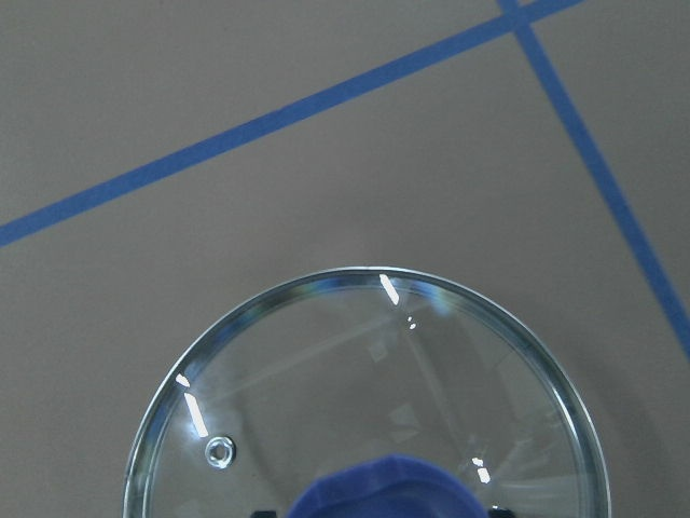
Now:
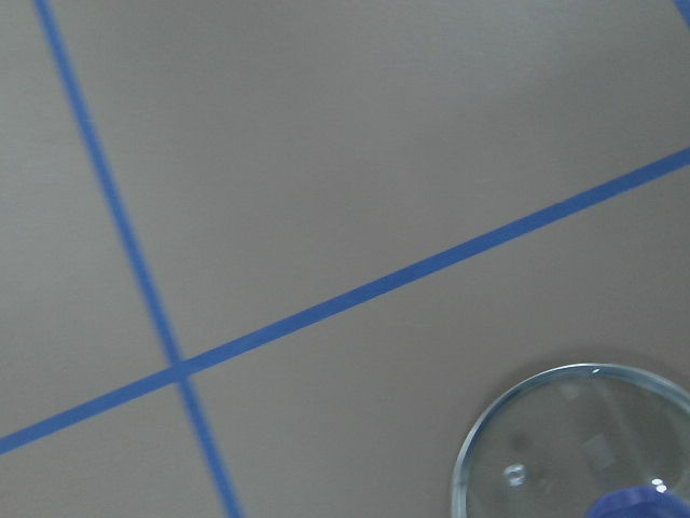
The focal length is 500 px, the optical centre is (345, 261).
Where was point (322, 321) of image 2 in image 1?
out of view
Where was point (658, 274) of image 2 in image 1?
[391, 198]
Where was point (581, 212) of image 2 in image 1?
[302, 122]
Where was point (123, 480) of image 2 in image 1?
out of view
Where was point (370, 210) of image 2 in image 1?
[36, 122]
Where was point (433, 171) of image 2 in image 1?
[120, 71]
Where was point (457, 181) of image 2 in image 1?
[149, 85]
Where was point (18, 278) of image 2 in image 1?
out of view
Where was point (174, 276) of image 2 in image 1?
out of view
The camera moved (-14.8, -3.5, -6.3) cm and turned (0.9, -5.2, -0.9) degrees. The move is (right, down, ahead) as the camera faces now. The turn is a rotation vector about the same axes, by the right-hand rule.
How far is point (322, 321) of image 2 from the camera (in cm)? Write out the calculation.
Same point in image 1: out of view, so can't triangulate
Depth ≈ 32.3 cm
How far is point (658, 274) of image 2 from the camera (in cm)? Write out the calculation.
Same point in image 1: (391, 198)
Lens distortion: small
Without the rotation = (391, 198) rotated by (-0.9, 5.2, 0.9) degrees = (438, 206)
Shift in x = 438 − 658 = -220 px
Pixels from centre = 438 − 345 = 93 px
Depth = (focal length × move right − pixels from centre × move ahead) / shift = (500 × (-14.8) − 93 × (-6.3)) / (-220) = (-7400 − (-585.9)) / (-220) = -6814.1 / (-220) = 31.0 cm
